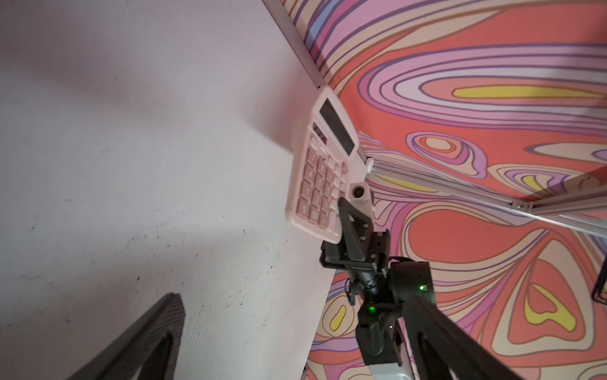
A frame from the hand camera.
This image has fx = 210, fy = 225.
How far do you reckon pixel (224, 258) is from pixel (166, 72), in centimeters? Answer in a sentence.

Pixel (224, 258) and pixel (166, 72) sit about 17.6 centimeters from each other.

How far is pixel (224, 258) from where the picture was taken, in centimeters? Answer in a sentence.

By my estimate, pixel (224, 258) is 23.9 centimeters from the camera.

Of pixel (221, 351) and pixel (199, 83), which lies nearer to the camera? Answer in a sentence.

Between pixel (221, 351) and pixel (199, 83), the one that comes first in depth is pixel (199, 83).

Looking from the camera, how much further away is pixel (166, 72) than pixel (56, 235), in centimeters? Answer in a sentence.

Relative to pixel (56, 235), pixel (166, 72) is further back by 2.5 centimeters.

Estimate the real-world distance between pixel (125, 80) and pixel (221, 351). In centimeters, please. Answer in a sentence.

Measured in 3D, the distance from pixel (125, 80) to pixel (221, 351) is 30.6 centimeters.

